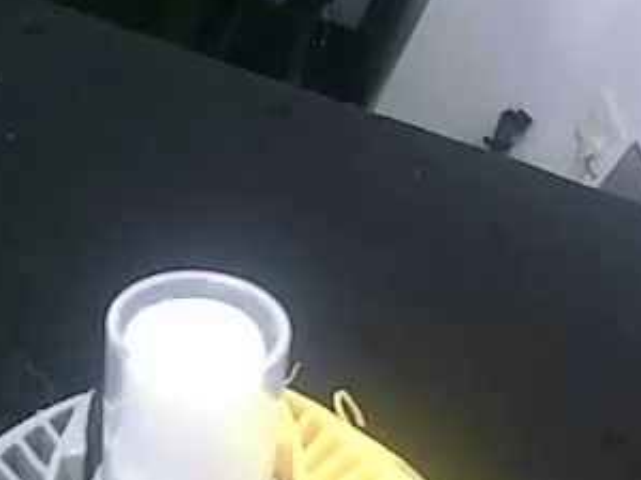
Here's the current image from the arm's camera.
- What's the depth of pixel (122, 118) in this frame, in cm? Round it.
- 36 centimetres
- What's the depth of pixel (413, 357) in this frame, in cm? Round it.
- 32 centimetres
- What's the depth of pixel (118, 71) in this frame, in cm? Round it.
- 39 centimetres
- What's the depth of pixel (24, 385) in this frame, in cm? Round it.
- 25 centimetres
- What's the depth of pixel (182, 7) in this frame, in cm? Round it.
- 72 centimetres
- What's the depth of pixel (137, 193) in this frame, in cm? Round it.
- 33 centimetres
